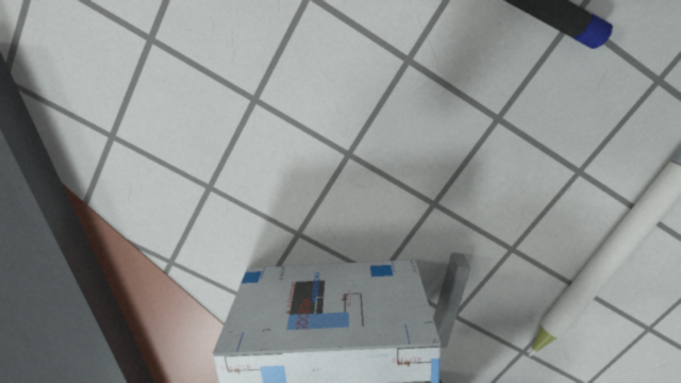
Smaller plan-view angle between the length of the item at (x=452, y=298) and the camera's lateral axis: 82 degrees
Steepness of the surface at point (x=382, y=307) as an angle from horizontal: 90 degrees
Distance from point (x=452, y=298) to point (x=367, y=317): 55 millimetres
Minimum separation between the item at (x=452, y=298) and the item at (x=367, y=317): 11 millimetres
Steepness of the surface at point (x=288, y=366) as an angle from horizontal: 0 degrees
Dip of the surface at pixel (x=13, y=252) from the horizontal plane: 0 degrees
